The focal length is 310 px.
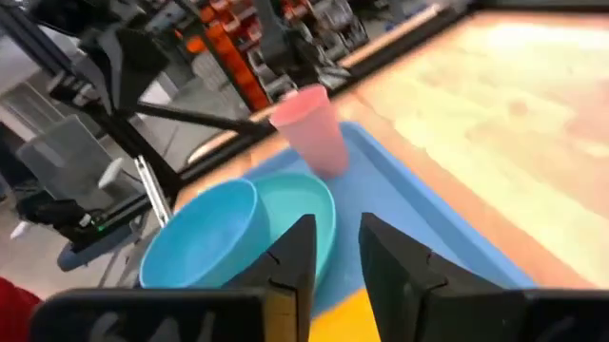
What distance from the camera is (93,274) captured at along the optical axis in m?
2.31

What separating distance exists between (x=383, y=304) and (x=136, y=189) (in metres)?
2.03

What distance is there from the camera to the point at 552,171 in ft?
0.90

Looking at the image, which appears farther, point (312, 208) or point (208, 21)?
point (208, 21)

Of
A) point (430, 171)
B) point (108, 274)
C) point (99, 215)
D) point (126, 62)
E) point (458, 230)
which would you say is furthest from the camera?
point (108, 274)

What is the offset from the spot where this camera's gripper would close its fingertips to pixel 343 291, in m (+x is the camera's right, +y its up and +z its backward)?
(0.023, -0.093, -0.178)

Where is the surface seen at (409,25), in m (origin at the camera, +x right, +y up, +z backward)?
(0.235, 0.338, -0.701)

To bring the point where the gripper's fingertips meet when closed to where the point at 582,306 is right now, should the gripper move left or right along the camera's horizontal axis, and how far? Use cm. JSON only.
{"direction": "right", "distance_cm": 2.1}

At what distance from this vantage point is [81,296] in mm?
35

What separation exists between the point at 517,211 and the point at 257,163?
1.391ft

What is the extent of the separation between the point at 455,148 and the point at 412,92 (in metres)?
0.18

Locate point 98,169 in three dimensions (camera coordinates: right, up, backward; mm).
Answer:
(-1324, 18, -1937)

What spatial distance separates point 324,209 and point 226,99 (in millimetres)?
2528

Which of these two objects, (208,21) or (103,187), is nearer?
(103,187)

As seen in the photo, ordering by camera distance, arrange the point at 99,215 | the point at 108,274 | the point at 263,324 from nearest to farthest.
1. the point at 263,324
2. the point at 99,215
3. the point at 108,274

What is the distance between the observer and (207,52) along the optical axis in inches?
97.29

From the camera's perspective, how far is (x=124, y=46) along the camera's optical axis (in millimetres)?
294

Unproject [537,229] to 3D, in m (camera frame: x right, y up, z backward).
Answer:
(0.185, -0.046, -0.246)

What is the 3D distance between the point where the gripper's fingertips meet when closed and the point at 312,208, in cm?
26.4

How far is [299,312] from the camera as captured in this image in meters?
0.06

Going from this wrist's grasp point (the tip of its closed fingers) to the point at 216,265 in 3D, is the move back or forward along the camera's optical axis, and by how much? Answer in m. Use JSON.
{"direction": "forward", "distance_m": 0.160}

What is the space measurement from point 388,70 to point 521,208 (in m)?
0.42

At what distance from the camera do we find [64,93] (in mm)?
332

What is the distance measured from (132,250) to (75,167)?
659mm

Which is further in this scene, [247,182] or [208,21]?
[208,21]

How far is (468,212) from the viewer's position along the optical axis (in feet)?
0.95

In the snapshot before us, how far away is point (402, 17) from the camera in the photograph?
2.38 m
